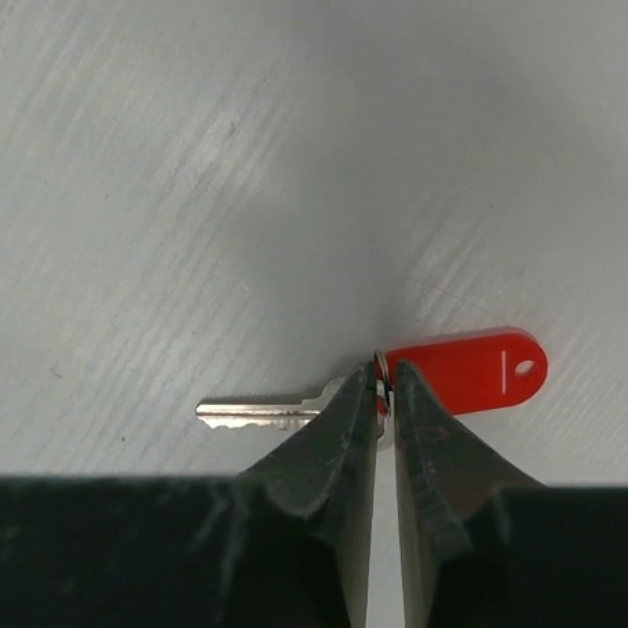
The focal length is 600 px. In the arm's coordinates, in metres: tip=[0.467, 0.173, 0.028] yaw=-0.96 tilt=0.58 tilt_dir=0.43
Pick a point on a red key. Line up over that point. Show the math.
Red key: at (484, 367)
Going straight down, the gripper lands at: (379, 357)
Offset right in the picture ≈ 0.027 m
Offset up in the picture ≈ -0.003 m
Picture right, in the arm's axes = (cos(yaw), sin(yaw)) = (cos(-0.96), sin(-0.96)) = (0.574, -0.819)
Picture up, in the arm's axes = (-sin(yaw), cos(yaw)) = (0.819, 0.574)
Move = offset right × picture right + offset up × picture up = 0.027 × (0.574, -0.819) + (-0.003) × (0.819, 0.574) = (0.013, -0.024) m
New position = tip + move = (0.467, 0.173) + (0.013, -0.024) = (0.480, 0.149) m
Length of the move = √(0.013² + (-0.024)²) = 0.027 m
Lined up before moving (within 0.02 m)? 0.027 ≥ 0.02, so no
